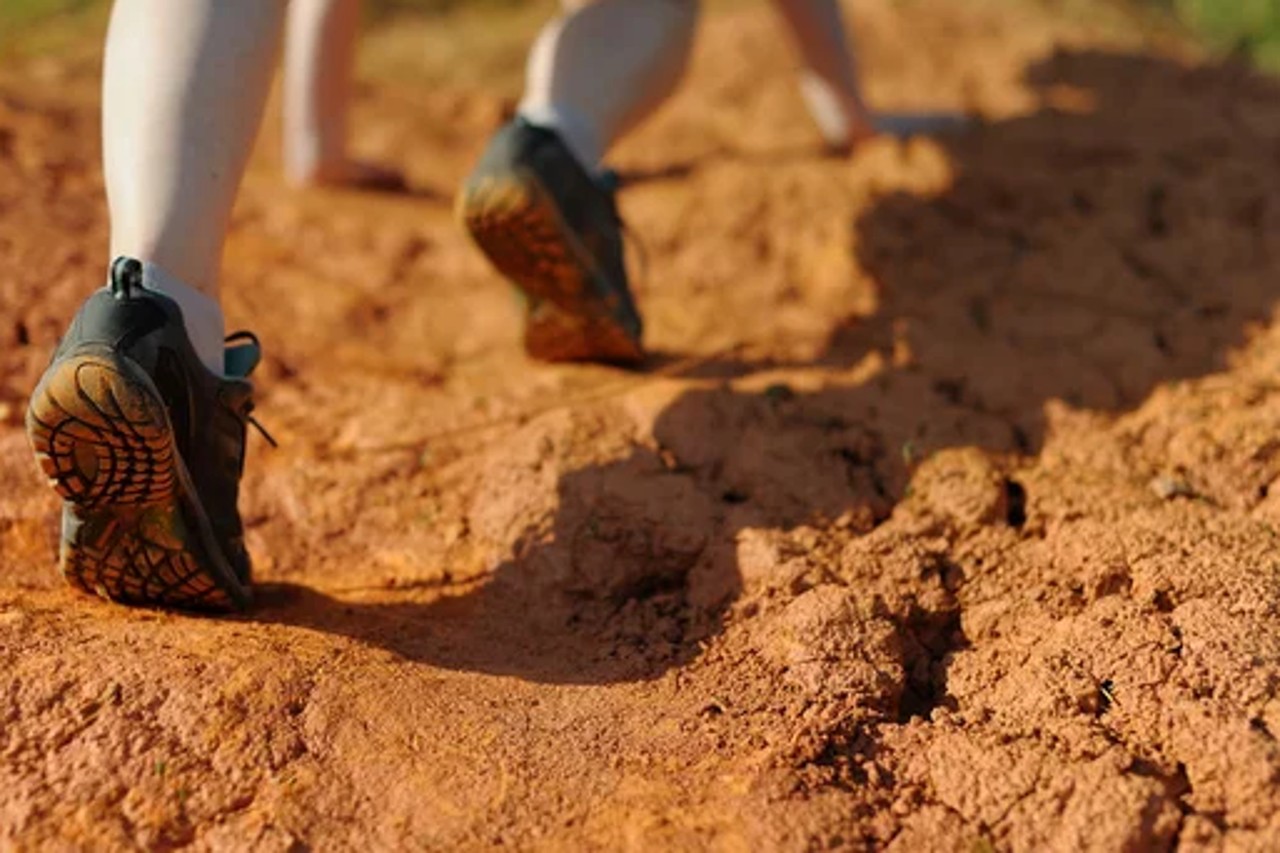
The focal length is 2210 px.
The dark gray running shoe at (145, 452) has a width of 0.12 m.
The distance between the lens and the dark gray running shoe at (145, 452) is 1.24 m.
